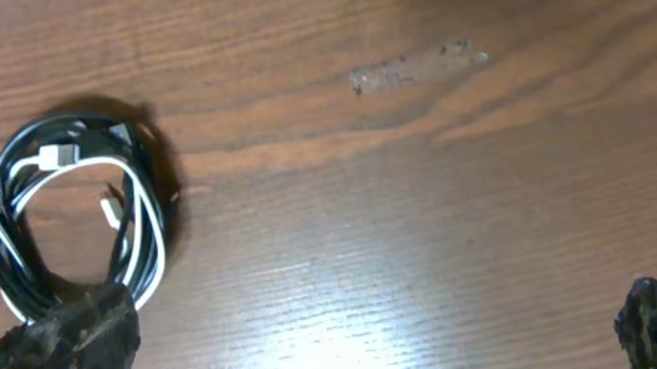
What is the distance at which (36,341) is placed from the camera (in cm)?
7.5

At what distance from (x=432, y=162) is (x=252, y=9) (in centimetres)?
14.3

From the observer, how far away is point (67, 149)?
29.7cm

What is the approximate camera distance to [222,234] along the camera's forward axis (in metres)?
0.306

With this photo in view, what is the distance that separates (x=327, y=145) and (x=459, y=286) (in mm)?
115

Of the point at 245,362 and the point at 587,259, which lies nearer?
the point at 587,259

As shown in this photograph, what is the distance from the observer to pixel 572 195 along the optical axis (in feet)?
0.878

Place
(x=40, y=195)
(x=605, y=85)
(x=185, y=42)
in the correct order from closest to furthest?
(x=605, y=85)
(x=185, y=42)
(x=40, y=195)

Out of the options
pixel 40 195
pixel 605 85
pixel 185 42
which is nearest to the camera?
pixel 605 85

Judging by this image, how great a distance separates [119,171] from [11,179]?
0.065 metres

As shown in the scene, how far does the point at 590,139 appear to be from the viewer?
264 millimetres

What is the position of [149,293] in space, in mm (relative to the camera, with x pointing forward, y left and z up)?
(293, 103, -63)

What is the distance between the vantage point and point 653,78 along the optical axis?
0.255 meters

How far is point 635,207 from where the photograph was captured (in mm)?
262

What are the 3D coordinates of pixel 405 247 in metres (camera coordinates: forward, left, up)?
(0.286, -0.046, -0.037)

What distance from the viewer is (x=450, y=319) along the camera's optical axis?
284 millimetres

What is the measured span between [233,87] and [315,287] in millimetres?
132

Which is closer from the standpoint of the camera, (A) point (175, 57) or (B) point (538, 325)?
(B) point (538, 325)

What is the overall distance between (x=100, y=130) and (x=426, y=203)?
0.645ft

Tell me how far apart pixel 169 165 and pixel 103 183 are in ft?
0.147

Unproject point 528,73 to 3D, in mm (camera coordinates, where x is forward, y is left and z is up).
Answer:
(268, -116, 64)

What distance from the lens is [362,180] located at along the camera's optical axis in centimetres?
28.8

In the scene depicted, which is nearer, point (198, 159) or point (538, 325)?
point (538, 325)
